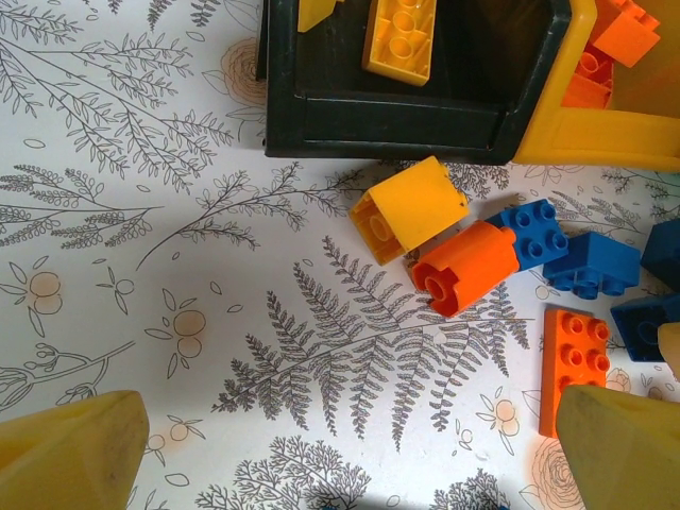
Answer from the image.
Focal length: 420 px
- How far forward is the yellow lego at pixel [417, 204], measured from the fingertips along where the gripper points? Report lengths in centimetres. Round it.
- 10 cm
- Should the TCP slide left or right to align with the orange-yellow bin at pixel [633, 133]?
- right
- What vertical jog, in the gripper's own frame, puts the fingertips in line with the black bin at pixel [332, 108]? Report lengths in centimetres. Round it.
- up by 5 cm
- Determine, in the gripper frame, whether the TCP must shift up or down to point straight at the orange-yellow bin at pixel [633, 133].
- up
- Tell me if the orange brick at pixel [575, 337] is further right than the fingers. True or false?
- true
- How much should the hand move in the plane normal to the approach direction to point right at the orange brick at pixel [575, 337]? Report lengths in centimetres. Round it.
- right by 12 cm and down by 6 cm
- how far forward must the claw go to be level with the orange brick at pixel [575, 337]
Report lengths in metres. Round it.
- 0.10 m
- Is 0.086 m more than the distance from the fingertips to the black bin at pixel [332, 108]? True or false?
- false
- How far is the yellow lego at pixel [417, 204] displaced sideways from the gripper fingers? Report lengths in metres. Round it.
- right by 0.03 m
